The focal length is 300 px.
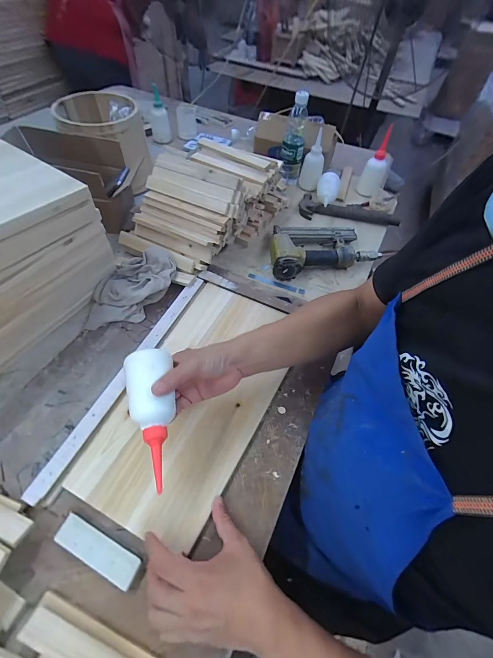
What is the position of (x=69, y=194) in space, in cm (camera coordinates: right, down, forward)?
(-26.3, -19.9, 43.9)

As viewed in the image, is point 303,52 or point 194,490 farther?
point 303,52

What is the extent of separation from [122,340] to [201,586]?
1.308ft

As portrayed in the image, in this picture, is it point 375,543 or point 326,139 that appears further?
point 326,139

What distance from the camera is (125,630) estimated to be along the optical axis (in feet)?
1.08

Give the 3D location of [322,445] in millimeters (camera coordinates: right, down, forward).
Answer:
(102, 156, 398)

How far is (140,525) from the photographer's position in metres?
0.38

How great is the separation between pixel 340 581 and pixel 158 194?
0.77 meters

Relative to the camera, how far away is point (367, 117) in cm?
142.9

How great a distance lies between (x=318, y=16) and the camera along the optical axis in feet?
5.22

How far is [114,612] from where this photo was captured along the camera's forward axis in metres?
0.34

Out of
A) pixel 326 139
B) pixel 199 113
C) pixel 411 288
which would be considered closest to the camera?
pixel 411 288

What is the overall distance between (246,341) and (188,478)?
21.0 cm

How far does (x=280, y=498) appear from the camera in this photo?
1.350ft

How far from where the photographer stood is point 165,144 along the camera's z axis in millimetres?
1008

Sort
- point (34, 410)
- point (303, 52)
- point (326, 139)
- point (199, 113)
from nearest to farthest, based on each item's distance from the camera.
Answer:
point (34, 410), point (326, 139), point (199, 113), point (303, 52)

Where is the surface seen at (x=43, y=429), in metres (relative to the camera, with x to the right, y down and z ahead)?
(-0.311, 0.154, 0.453)

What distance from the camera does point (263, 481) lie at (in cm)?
42.4

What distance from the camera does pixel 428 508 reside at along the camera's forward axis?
0.23 meters

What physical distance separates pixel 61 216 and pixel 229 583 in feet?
1.75

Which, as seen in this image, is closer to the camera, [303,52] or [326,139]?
[326,139]

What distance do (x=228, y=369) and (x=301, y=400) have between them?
0.534ft

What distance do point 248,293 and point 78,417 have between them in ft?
1.25
